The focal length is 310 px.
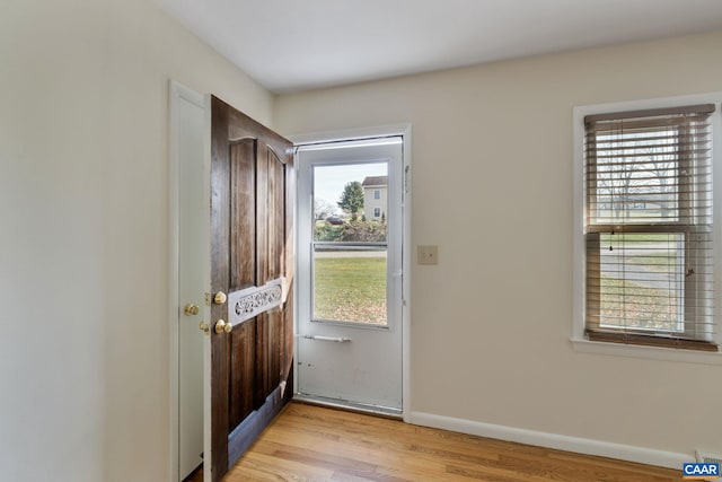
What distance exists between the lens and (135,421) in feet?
4.58

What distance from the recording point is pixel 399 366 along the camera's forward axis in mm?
2332

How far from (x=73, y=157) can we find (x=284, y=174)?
1.18m

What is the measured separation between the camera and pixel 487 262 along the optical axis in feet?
6.58

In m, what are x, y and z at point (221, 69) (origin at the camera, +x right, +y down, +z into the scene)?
(-0.84, -1.03, 1.89)

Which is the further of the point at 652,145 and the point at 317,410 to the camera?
the point at 317,410

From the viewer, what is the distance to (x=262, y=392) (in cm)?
201

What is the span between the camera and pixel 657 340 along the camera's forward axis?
173 centimetres

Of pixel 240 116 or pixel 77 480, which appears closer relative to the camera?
pixel 77 480

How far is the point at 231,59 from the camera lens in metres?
1.93

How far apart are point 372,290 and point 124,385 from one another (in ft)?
5.07

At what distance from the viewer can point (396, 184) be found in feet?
7.61

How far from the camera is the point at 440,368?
6.90ft

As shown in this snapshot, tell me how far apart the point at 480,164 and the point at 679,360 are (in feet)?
5.01

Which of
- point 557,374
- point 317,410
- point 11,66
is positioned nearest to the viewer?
point 11,66

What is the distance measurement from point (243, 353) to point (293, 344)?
0.71m

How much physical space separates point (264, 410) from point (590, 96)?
2.77 m

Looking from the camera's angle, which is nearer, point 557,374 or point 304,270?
point 557,374

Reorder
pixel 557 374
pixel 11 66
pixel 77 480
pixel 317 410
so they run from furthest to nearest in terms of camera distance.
pixel 317 410 > pixel 557 374 > pixel 77 480 > pixel 11 66

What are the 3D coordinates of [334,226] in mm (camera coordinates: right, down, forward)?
(-207, -115, 2447)

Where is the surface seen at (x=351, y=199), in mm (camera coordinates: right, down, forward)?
(-74, -321, 2406)

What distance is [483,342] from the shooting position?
6.63 feet

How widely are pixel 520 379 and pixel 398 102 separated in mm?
1977
